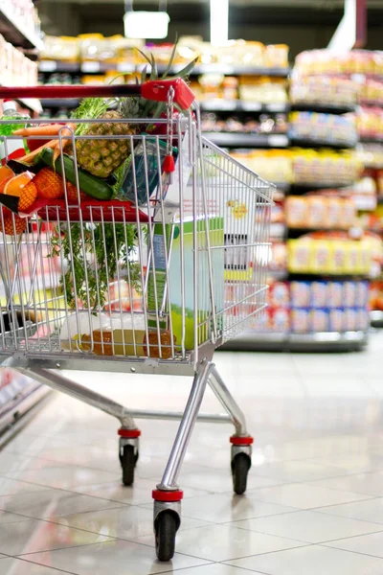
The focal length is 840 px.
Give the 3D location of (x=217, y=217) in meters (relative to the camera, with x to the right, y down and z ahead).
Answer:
(0.07, -0.19, 2.32)

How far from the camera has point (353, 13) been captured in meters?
7.84

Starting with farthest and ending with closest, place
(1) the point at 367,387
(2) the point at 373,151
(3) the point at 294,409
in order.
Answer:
(2) the point at 373,151 → (1) the point at 367,387 → (3) the point at 294,409

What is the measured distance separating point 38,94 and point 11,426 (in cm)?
191

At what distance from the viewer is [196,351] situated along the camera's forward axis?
200cm

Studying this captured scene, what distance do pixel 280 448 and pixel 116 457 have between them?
0.66 metres

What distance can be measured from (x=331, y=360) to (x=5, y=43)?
3.65 meters

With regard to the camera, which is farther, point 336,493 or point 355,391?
point 355,391

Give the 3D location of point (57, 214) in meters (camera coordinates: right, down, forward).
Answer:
(-0.32, -0.18, 2.04)

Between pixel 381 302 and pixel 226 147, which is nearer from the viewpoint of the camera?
pixel 226 147

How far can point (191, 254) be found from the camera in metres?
2.16

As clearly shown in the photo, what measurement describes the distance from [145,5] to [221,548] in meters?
10.5

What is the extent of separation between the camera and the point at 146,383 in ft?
16.3

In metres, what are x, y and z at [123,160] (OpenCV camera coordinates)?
(-0.17, -0.31, 2.08)

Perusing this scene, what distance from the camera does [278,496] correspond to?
2.69 metres

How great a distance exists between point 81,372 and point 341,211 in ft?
8.76

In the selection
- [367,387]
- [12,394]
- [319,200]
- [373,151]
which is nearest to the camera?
[12,394]

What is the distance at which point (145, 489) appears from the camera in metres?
2.77

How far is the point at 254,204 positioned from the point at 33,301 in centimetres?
80

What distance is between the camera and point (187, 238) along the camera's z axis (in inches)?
83.7

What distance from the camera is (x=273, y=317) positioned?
670 cm

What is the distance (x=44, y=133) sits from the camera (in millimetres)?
2139

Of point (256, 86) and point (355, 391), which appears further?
point (256, 86)
